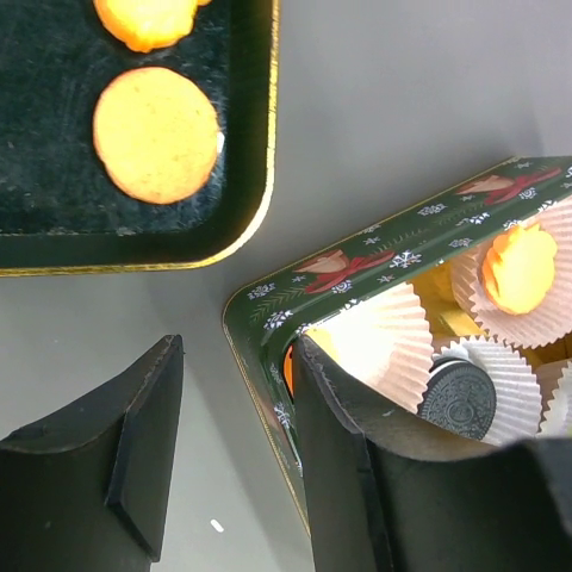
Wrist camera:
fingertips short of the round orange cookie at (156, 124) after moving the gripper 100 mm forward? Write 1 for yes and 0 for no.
0

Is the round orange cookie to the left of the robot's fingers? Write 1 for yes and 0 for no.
1

